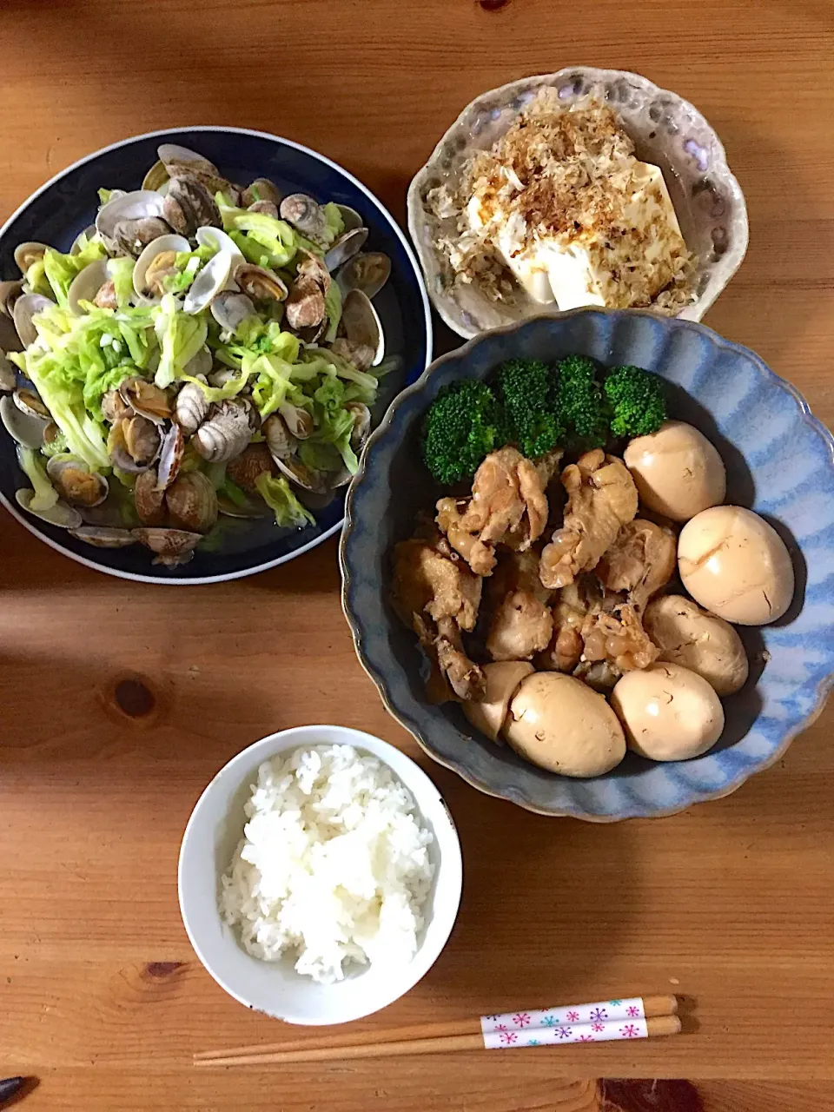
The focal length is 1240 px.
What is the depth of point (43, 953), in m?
0.570
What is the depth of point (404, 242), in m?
0.568
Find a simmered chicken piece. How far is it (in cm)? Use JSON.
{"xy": [438, 612], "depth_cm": 51.1}
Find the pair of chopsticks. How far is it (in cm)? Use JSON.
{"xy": [473, 1033], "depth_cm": 55.7}
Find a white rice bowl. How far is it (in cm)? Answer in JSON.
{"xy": [389, 937], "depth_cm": 53.4}
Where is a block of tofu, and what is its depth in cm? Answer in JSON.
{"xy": [596, 249], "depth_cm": 54.0}
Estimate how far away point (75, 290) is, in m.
0.558
